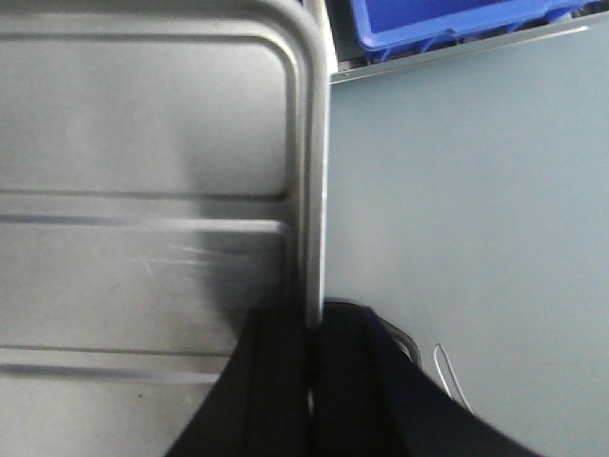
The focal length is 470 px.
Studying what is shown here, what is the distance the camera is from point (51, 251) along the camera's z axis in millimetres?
123

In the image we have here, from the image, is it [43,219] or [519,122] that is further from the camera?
[519,122]

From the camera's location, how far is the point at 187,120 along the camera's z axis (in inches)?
4.40

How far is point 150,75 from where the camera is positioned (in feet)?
0.356

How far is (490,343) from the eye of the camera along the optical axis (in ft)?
3.106

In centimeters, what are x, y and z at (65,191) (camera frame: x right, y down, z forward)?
(-6.0, -0.5, 11.8)

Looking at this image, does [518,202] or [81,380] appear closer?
[81,380]

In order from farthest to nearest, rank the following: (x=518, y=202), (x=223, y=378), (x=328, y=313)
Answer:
(x=518, y=202), (x=328, y=313), (x=223, y=378)

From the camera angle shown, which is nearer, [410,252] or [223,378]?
[223,378]

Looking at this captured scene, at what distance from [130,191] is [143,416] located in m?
0.065

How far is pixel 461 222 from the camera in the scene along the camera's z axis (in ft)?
3.059

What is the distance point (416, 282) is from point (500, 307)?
0.176m

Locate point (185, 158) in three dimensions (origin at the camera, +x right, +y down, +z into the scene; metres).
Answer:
(-0.029, -0.013, 0.114)

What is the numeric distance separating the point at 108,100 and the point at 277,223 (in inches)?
1.94

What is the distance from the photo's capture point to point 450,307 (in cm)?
94.3

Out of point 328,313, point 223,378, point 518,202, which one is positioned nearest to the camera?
point 223,378

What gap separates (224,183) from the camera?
0.115 m

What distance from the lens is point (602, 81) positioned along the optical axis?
911 millimetres

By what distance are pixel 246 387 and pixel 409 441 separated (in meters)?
0.029

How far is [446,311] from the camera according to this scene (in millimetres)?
944

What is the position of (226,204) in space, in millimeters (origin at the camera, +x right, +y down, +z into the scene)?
(-19, -2, 117)

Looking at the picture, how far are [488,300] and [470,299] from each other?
0.036 m

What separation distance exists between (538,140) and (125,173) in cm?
96.3
